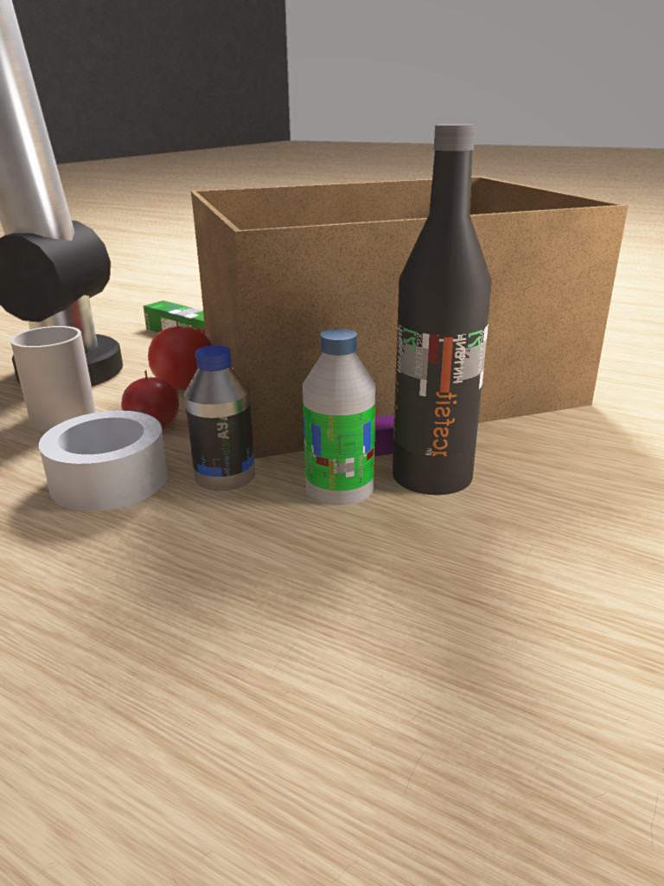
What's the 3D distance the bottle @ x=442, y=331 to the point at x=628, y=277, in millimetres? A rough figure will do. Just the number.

950

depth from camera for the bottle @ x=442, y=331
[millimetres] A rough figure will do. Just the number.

536

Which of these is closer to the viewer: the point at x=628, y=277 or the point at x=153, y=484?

point at x=153, y=484

